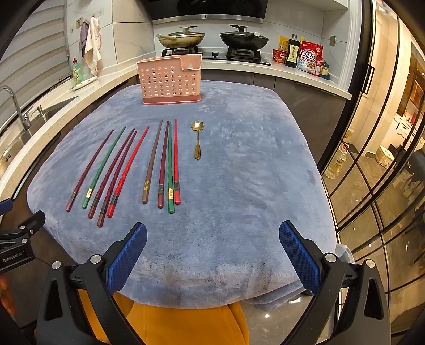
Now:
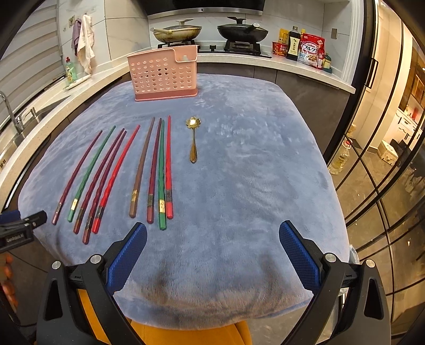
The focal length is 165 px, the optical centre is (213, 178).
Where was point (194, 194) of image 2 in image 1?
[198, 185]
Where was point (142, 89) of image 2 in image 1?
[150, 93]
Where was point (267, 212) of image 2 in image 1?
[260, 201]
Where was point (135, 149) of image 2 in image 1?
[146, 147]
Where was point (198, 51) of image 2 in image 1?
[202, 58]
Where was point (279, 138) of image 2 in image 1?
[273, 141]
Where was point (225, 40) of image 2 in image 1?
[227, 47]
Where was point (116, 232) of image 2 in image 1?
[129, 216]
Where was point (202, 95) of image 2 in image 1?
[205, 101]
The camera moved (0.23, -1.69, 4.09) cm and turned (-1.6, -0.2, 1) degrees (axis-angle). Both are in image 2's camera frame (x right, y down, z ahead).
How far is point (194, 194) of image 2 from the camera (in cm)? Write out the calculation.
In image 1: (198, 185)
Lens distortion: small
With the camera's turn undone = (198, 185) rotated by (1.6, 0.2, -1) degrees = (199, 181)
Disparity in y = 181 − 194 = -13 px
Pixels from centre = 181 − 178 = 3 px
Depth = (focal length × move down − pixels from centre × move ahead) ÷ disparity = (165 × (-1.69) − 3 × 4.09) ÷ (-13) = (-278.85 − 12.27) ÷ (-13) = -291.12 ÷ (-13) = 22.4 cm
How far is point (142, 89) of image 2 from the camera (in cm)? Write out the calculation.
In image 1: (150, 93)
Lens distortion: too large to triangulate
Depth ≈ 38.0 cm
